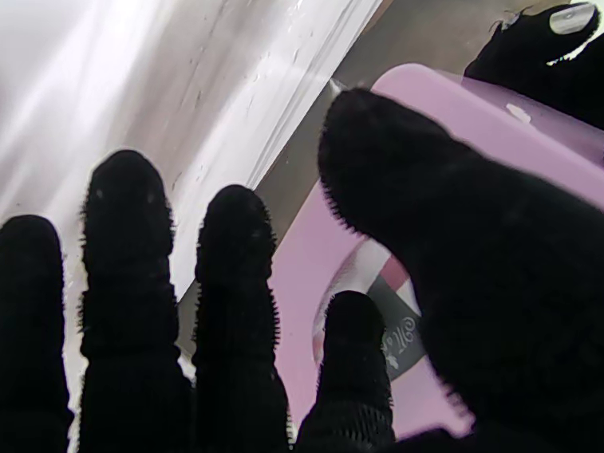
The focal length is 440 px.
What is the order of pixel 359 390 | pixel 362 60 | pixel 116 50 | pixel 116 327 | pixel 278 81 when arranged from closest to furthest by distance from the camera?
pixel 116 327 < pixel 359 390 < pixel 116 50 < pixel 278 81 < pixel 362 60

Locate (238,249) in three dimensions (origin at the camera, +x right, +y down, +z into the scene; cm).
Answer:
(-1.6, 0.6, 10.8)

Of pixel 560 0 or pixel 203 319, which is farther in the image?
pixel 560 0

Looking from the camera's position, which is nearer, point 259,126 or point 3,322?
point 3,322

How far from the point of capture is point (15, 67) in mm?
105

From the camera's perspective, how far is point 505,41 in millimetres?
193

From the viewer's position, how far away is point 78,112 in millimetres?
140

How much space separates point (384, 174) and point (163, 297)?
5.4cm

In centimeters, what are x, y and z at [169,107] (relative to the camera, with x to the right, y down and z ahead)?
(-6.4, -5.8, 20.2)

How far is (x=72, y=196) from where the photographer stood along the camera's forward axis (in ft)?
0.546

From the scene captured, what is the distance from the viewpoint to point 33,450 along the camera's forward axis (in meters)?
0.076

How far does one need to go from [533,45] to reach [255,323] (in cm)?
16.1

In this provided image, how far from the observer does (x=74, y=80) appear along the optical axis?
0.130 metres

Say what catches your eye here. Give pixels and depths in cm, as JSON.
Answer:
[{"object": "pack", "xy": [507, 131], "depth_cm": 13.6}]

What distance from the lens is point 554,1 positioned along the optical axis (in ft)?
2.005

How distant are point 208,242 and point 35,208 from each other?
85mm

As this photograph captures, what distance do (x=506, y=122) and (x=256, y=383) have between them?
0.100m

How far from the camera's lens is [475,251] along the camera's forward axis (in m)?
0.062
